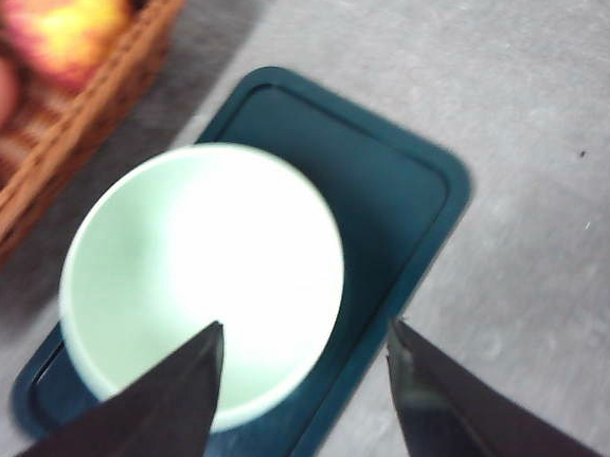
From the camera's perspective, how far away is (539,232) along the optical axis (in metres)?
0.27

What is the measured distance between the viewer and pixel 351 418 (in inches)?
10.13

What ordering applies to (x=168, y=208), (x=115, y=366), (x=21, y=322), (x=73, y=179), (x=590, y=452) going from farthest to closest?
1. (x=73, y=179)
2. (x=21, y=322)
3. (x=168, y=208)
4. (x=115, y=366)
5. (x=590, y=452)

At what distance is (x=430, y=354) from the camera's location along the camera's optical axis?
0.10m

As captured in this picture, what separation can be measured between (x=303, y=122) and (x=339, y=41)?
0.07 metres

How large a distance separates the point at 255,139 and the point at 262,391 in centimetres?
16.1

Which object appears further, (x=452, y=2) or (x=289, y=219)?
(x=452, y=2)

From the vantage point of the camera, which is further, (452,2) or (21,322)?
(452,2)

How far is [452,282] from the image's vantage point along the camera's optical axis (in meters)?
0.27

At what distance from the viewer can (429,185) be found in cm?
28.2

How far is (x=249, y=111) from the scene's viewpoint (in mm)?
311

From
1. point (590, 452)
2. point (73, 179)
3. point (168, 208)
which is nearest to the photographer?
point (590, 452)

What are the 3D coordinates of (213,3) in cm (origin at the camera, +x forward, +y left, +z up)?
(34.0, 6.5, 16.1)

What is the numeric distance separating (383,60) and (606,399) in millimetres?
232

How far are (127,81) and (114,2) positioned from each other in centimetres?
4.4

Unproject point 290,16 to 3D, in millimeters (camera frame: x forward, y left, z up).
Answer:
(331, 10, 147)

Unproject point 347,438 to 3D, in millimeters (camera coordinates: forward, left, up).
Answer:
(255, -23, -110)

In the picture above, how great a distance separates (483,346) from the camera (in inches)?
10.23

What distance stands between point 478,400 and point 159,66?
0.31 m

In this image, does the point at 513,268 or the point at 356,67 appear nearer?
the point at 513,268

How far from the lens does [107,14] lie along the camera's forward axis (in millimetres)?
266

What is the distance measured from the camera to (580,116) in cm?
28.9

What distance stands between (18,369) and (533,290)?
298 millimetres
